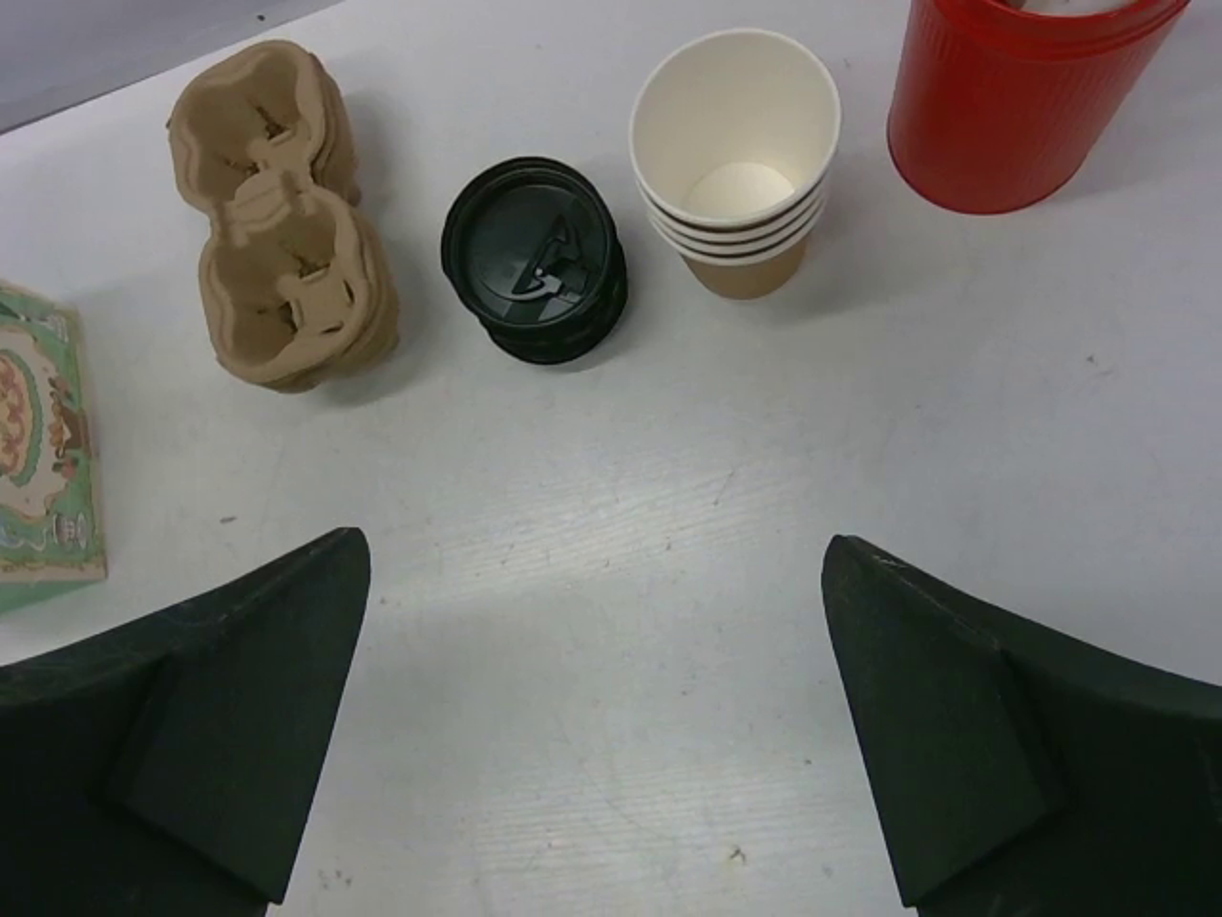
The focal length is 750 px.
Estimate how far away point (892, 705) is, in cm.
11.4
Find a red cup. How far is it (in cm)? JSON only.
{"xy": [1007, 94], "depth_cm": 31.0}
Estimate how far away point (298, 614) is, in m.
0.12
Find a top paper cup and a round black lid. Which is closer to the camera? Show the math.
Top paper cup: pixel (736, 119), depth ≈ 35.7 cm
Round black lid: pixel (531, 262), depth ≈ 40.1 cm
Depths: 35.7 < 40.1
Answer: top paper cup
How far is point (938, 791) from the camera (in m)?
0.10
